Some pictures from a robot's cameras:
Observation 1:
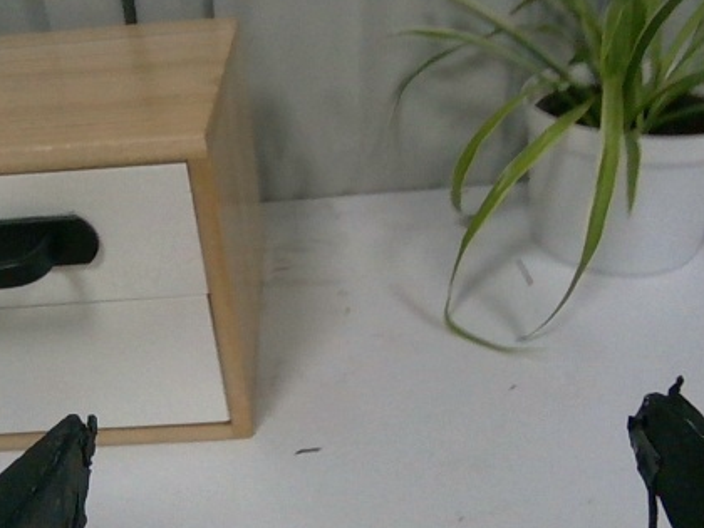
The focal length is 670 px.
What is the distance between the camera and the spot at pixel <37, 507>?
Depth: 7.8 centimetres.
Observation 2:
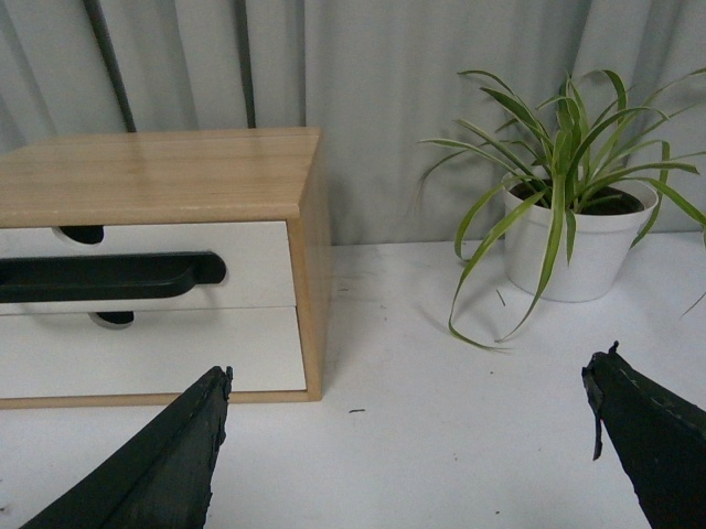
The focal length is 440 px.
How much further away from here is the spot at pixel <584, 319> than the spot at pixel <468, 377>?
8.0 centimetres behind.
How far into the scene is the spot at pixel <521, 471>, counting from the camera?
37.0 centimetres.
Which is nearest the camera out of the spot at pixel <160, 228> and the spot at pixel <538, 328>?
Closer: the spot at pixel <160, 228>
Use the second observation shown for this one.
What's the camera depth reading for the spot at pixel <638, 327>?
Roughly 52.8 centimetres.
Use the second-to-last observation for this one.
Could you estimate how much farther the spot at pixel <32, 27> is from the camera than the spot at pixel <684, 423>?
Close to 48.0 centimetres.
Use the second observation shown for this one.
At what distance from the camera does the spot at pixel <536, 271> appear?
The spot at pixel <536, 271> sits about 56.3 centimetres away.
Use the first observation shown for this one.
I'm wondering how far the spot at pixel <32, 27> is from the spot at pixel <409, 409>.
Estimated: 46.8 centimetres.
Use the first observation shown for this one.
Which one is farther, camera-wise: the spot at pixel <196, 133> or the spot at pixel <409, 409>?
The spot at pixel <409, 409> lies farther out.
